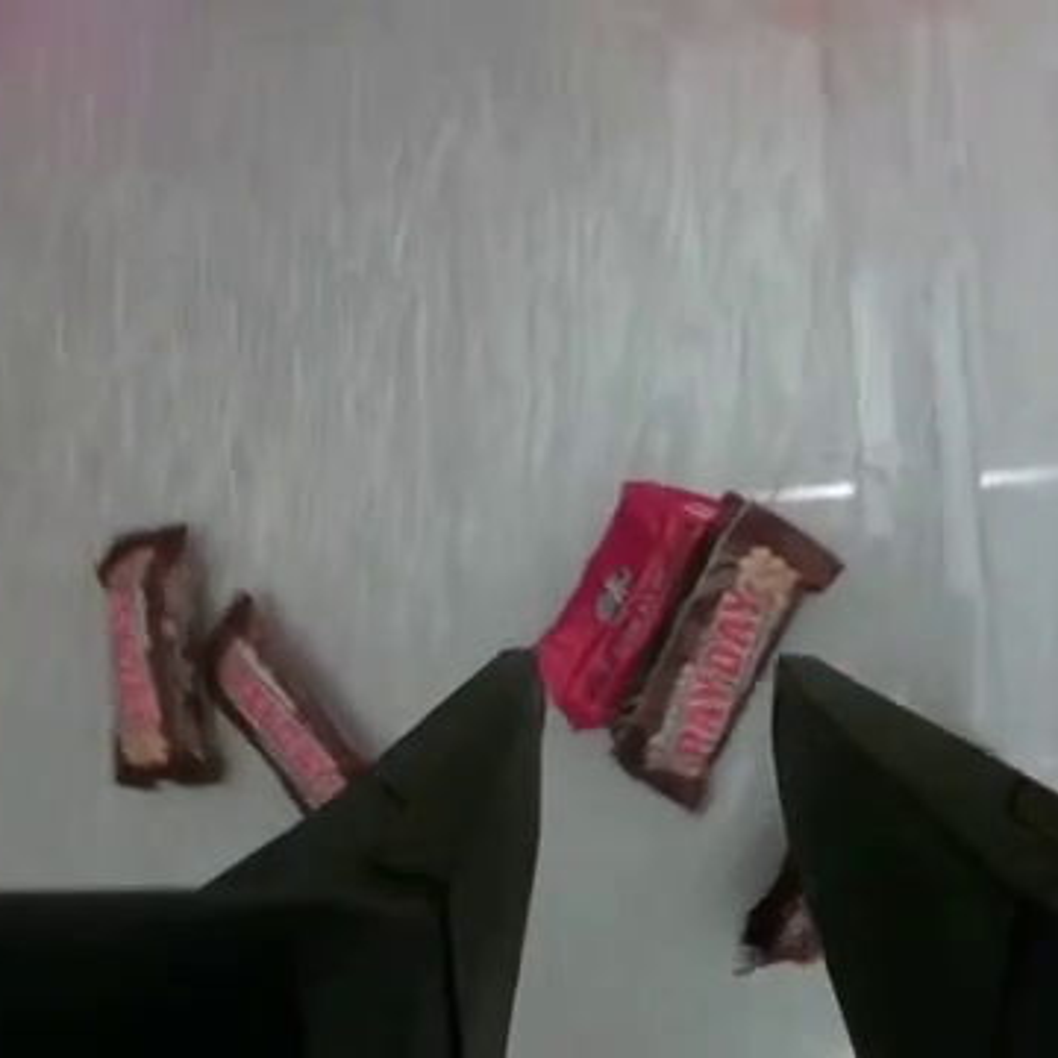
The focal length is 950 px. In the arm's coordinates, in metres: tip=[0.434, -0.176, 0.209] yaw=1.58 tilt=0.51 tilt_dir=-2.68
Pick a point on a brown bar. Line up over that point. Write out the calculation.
Brown bar: at (689, 636)
Where the gripper would land: (756, 648)
Error right in the image ~ -0.019 m
Error up in the image ~ 0.005 m
Image right, in the arm's axes = (cos(yaw), sin(yaw)) = (cos(1.58), sin(1.58)) = (-0.009, 1.000)
Image up, in the arm's axes = (-sin(yaw), cos(yaw)) = (-1.000, -0.009)
Move = error right * image right + error up * image up = -0.019 * (-0.009, 1.000) + 0.005 * (-1.000, -0.009) = (-0.005, -0.019) m
Target = tip + move = (0.434, -0.176) + (-0.005, -0.019) = (0.429, -0.195) m
Length of the move = sqrt((-0.005)**2 + (-0.019)**2) = 0.01965 m
Lined up already (within 0.02 m)? 0.01965 < 0.02, so yes
